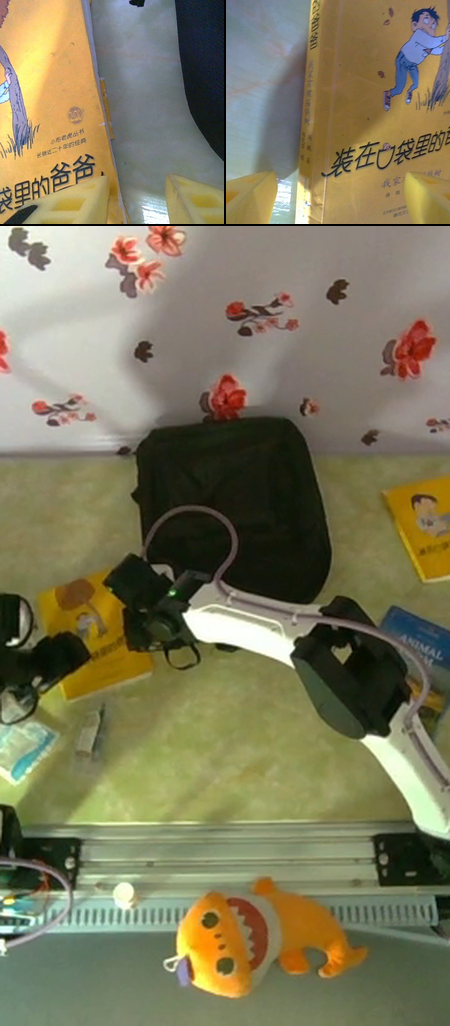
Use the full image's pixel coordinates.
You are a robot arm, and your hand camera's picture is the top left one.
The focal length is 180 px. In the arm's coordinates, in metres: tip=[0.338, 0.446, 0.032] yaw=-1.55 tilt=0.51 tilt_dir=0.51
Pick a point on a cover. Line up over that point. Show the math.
Cover: pixel (39, 93)
Where the gripper would land: (143, 173)
Offset right in the image ~ -0.058 m
Offset up in the image ~ 0.049 m
Image right, in the arm's axes = (cos(yaw), sin(yaw)) = (cos(-1.55), sin(-1.55)) = (0.021, -1.000)
Image up, in the arm's axes = (-sin(yaw), cos(yaw)) = (1.000, 0.021)
Move = offset right * image right + offset up * image up = -0.058 * (0.021, -1.000) + 0.049 * (1.000, 0.021) = (0.048, 0.059) m
Goal = tip + move = (0.338, 0.446) + (0.048, 0.059) = (0.386, 0.505) m
Length of the move = sqrt(0.048**2 + 0.059**2) = 0.076 m
Lined up before moving (within 0.02 m)? 0.076 >= 0.02, so no
